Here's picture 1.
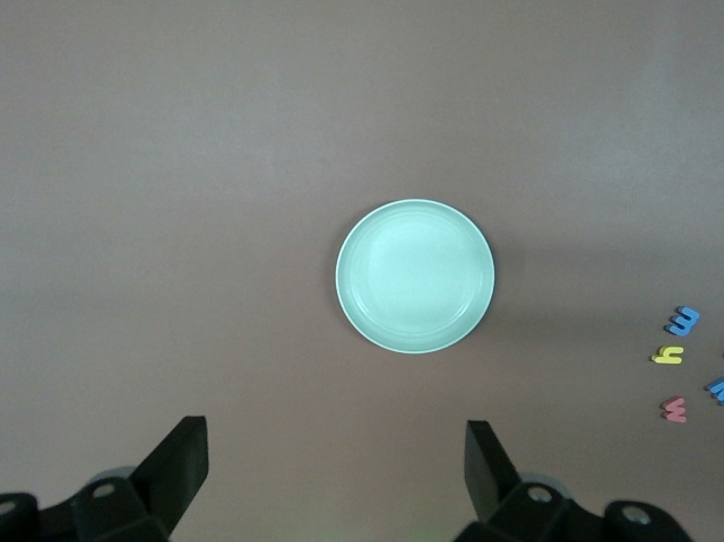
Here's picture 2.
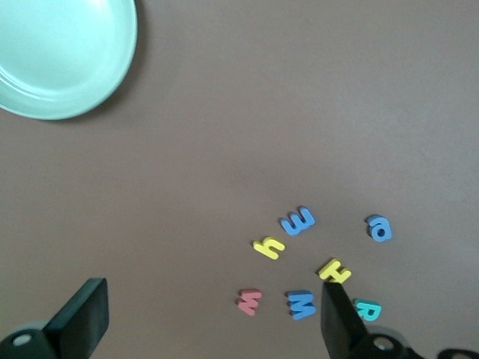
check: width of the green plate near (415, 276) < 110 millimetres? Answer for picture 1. nope
